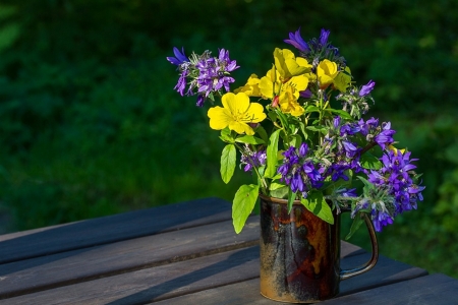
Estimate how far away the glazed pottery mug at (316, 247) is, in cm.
148.4
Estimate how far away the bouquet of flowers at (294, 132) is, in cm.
145.2
